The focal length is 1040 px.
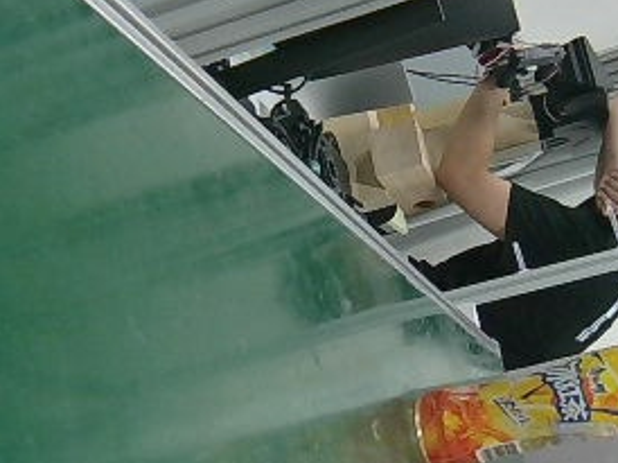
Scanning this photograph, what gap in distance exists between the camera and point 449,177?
2033mm

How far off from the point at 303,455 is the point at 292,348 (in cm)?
5.6

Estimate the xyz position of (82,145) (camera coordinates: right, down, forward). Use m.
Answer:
(-0.075, -0.028, 0.356)

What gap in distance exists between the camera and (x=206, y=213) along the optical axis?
0.456 metres

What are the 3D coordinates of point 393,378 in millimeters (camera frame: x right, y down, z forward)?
(61, 106, 747)

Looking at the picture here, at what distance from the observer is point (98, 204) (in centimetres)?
35.5

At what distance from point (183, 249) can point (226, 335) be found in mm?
44

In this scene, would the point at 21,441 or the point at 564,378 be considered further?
the point at 564,378

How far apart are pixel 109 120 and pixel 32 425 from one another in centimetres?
13.9

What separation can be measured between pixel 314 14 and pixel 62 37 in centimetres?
38.4

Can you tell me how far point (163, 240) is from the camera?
1.314 feet

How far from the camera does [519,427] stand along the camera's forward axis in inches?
32.10

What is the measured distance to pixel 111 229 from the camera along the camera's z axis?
359 millimetres

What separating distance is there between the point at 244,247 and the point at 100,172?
0.447 ft

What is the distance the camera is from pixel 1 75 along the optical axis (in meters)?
0.317

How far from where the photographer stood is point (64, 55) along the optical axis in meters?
0.362

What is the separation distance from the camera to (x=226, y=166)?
1.628 feet

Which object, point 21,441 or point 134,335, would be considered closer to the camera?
point 21,441

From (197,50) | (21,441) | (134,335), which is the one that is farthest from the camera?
(197,50)

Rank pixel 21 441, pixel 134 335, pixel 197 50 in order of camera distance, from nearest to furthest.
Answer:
1. pixel 21 441
2. pixel 134 335
3. pixel 197 50

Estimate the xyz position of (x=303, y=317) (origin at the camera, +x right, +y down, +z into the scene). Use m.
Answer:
(-0.003, 0.046, 0.560)

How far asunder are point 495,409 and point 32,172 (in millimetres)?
574
